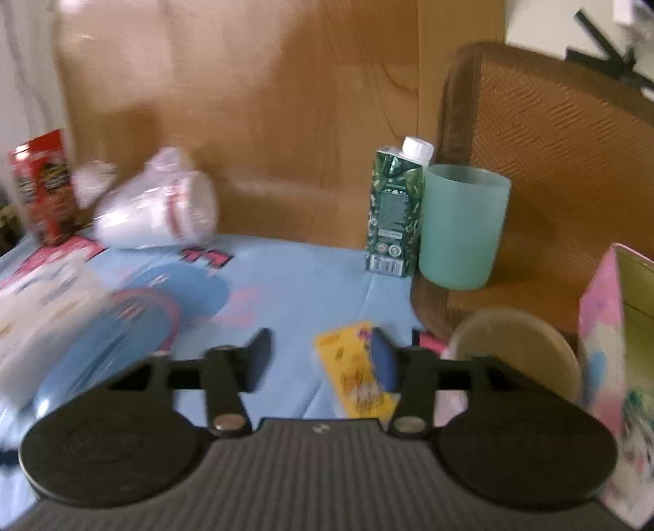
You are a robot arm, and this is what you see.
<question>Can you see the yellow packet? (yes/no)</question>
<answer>Yes.</answer>
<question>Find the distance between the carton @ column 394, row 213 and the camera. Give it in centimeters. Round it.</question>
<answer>26 centimetres.</answer>
